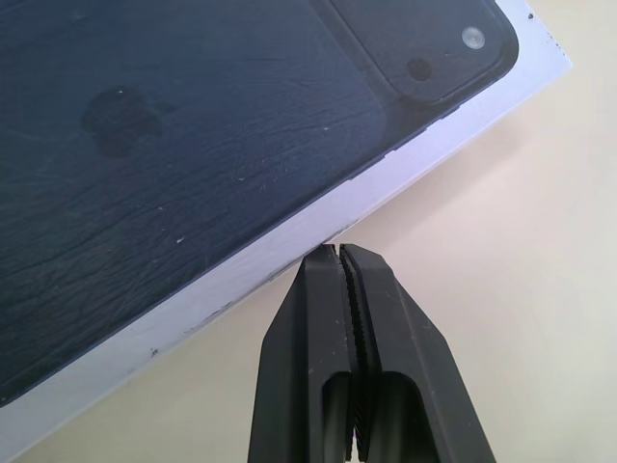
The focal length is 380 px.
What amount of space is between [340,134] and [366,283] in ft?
0.135

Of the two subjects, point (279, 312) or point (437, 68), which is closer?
point (279, 312)

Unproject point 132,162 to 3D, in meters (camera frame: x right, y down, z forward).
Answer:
(-0.039, -0.016, 0.087)

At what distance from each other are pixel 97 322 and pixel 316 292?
0.048 m

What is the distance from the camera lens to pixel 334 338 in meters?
0.064

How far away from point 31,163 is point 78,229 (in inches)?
0.76

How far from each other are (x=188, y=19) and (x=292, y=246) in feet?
0.209

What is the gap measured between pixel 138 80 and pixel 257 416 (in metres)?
0.080

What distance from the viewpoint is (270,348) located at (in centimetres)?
6.8

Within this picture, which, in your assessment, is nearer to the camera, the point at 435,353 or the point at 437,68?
the point at 435,353

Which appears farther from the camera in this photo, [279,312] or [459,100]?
[459,100]

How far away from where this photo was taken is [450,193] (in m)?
0.142

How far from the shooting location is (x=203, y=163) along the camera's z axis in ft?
0.294

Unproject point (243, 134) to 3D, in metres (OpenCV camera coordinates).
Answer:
(-0.015, -0.023, 0.092)

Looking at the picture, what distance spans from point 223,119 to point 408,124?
0.157 feet

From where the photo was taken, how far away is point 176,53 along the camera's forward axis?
0.306 ft

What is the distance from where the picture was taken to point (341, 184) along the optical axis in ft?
0.311

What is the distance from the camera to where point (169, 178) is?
0.288ft

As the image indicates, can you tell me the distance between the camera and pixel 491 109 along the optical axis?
104mm

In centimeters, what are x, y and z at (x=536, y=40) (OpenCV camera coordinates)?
(6.9, -5.6, 11.1)

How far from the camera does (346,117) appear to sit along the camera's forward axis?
0.320 ft
